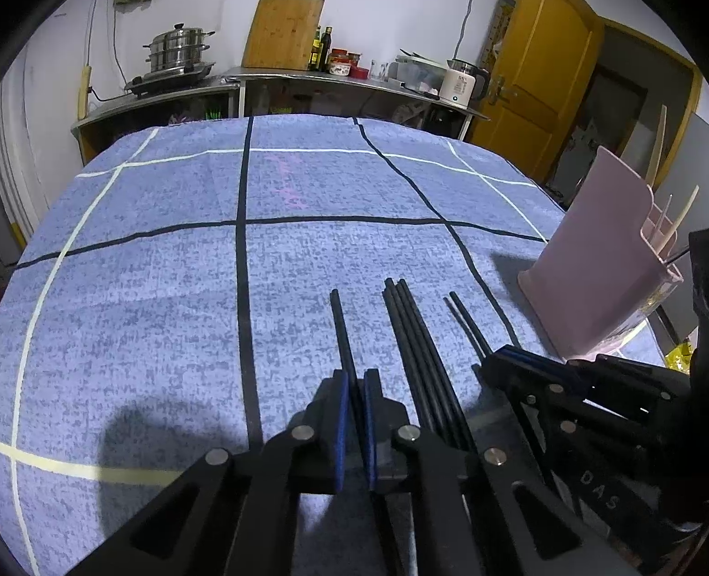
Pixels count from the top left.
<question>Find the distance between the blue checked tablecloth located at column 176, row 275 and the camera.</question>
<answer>14.2 centimeters</answer>
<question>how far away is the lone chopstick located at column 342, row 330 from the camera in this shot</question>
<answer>14.4 centimeters</answer>
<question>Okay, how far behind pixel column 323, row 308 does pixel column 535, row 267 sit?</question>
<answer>4.7 centimeters</answer>
